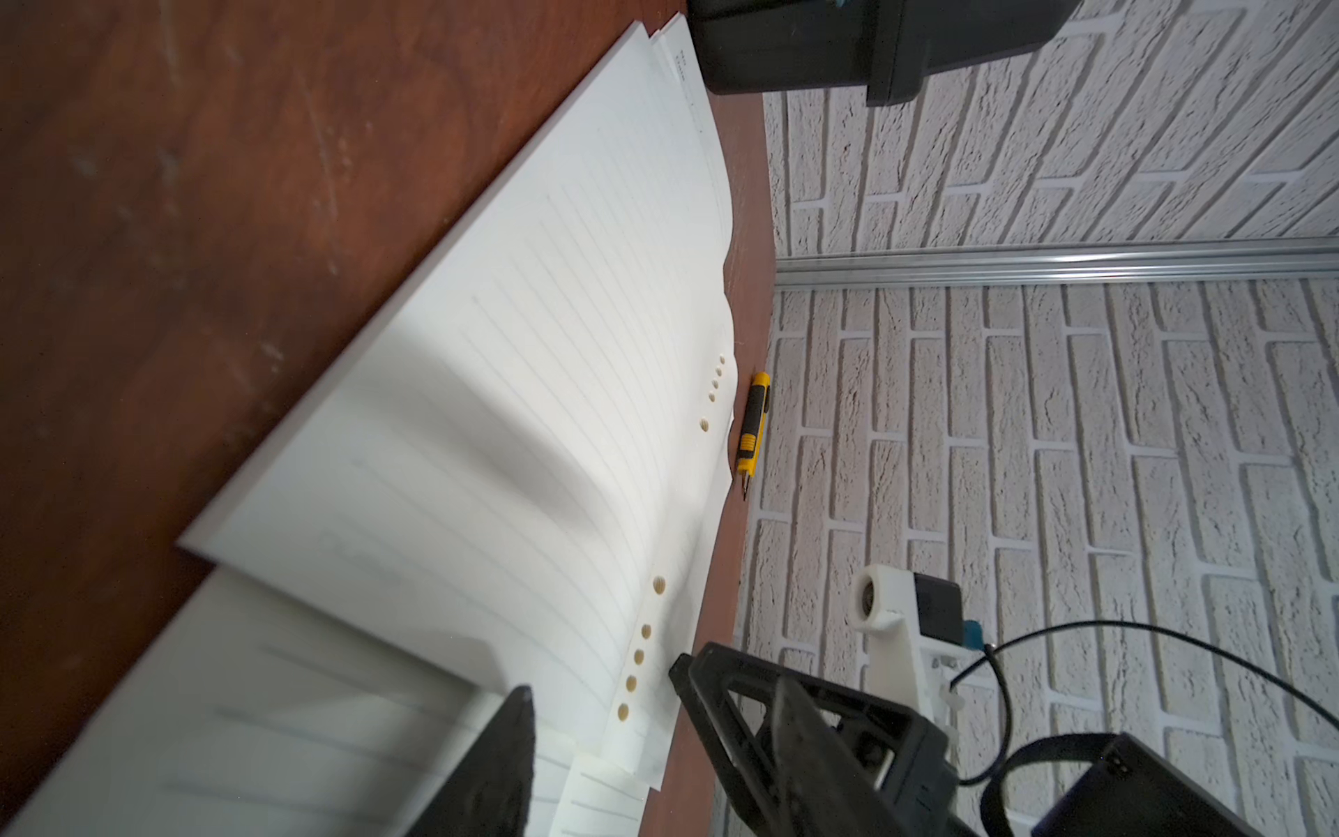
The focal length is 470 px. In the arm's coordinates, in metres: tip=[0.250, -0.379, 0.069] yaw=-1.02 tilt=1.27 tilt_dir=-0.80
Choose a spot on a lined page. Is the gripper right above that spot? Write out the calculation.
Lined page: pixel (457, 501)
Spot straight below the gripper: (475, 651)
Offset right in the image ≈ 0.000 m
Offset up in the image ≈ 0.035 m
Image right, in the arm's axes = (cos(yaw), sin(yaw)) = (cos(-1.02), sin(-1.02)) = (0.523, -0.852)
Image up, in the arm's axes = (-sin(yaw), cos(yaw)) = (0.852, 0.523)
Move = offset right × image right + offset up × image up = 0.000 × (0.523, -0.852) + 0.035 × (0.852, 0.523) = (0.030, 0.018) m
Target = tip + move = (0.250, -0.379) + (0.030, 0.018) = (0.280, -0.361) m
Length of the move = √(0.030² + 0.018²) = 0.035 m
Lined up (within 0.02 m)? 0.035 ≥ 0.02, so no
